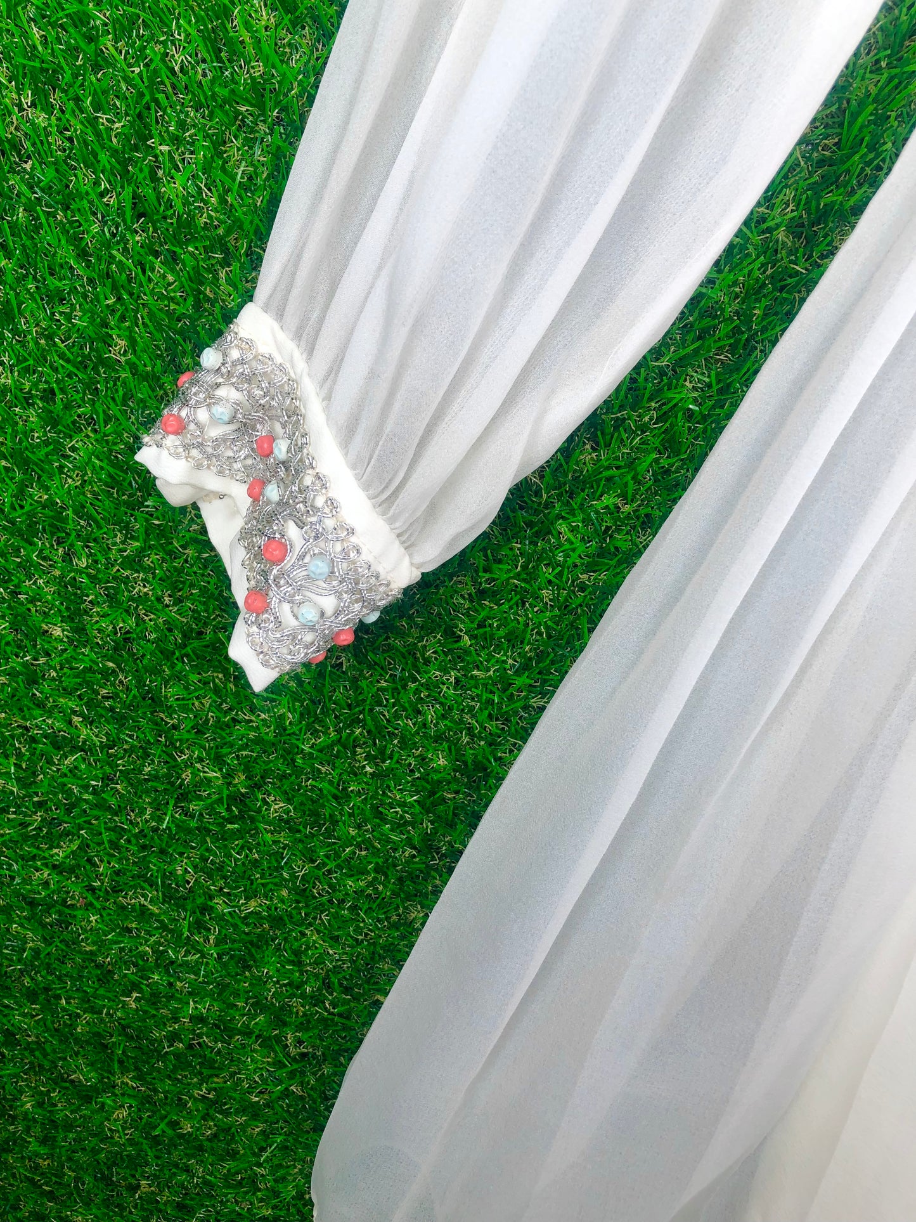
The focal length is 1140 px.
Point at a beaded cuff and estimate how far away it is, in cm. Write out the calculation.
Location: (280, 507)
Edge pixels: (212, 349), (336, 644)
Size in the image = √((336 - 212)² + (644 - 349)²) = 320 px
True size ≈ 10.0 cm
Distance from the camera = focal length × true size / size in the image = 1140 × 10.0 / 320 = 35.6 cm
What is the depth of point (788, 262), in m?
0.415
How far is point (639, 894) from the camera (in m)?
0.353
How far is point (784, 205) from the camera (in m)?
0.408
